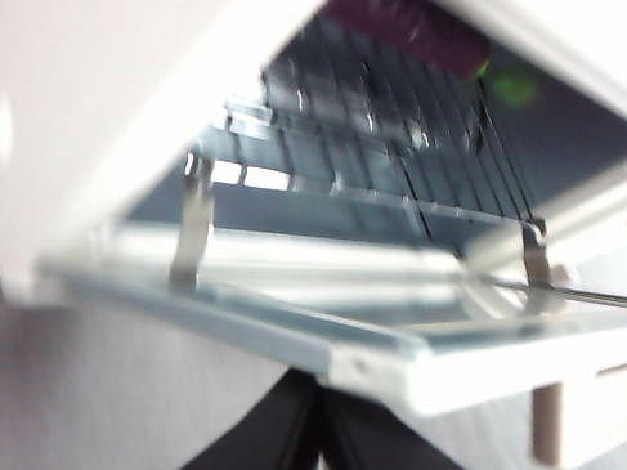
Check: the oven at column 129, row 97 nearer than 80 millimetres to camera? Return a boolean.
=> false
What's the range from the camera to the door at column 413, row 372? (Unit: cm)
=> 9.7 centimetres
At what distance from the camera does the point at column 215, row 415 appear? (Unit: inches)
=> 10.7 inches
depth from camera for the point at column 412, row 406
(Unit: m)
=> 0.098 metres
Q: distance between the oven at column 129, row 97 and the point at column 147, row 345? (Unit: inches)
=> 6.0 inches
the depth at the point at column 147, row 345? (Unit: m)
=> 0.264 metres
